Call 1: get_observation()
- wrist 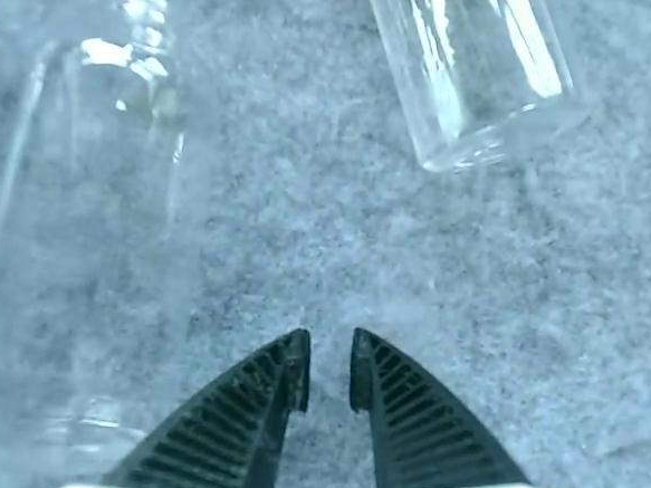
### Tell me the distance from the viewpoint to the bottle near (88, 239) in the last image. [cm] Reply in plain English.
The camera sees the bottle near (88, 239) in the last image at a depth of 13.5 cm.

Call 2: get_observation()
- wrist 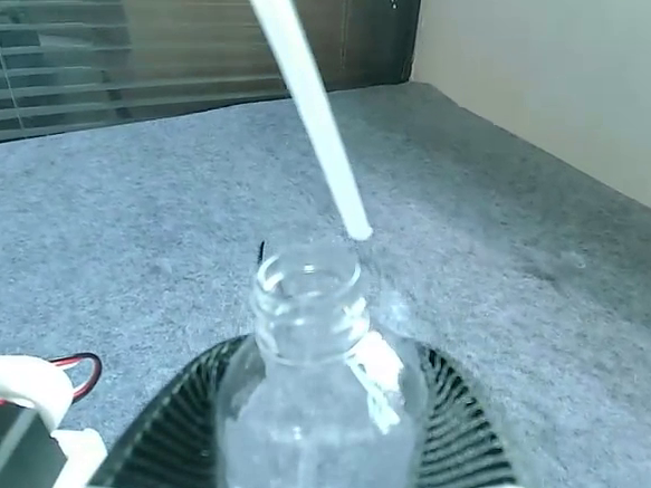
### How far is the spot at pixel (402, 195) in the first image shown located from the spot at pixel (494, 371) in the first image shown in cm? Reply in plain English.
In the real scene, the spot at pixel (402, 195) in the first image shown and the spot at pixel (494, 371) in the first image shown are separated by 5.5 cm, point to point.

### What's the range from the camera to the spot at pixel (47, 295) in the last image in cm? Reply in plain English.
Looking through the camera, the spot at pixel (47, 295) in the last image is about 35.9 cm away.

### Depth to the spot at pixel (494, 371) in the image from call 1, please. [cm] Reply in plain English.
The z-distance from the camera to the spot at pixel (494, 371) in the image from call 1 is 13.7 cm.

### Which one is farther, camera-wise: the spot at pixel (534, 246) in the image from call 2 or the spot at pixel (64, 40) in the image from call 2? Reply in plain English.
In terms of distance to the camera, between the spot at pixel (534, 246) in the image from call 2 and the spot at pixel (64, 40) in the image from call 2 the larger belongs to the spot at pixel (64, 40) in the image from call 2.

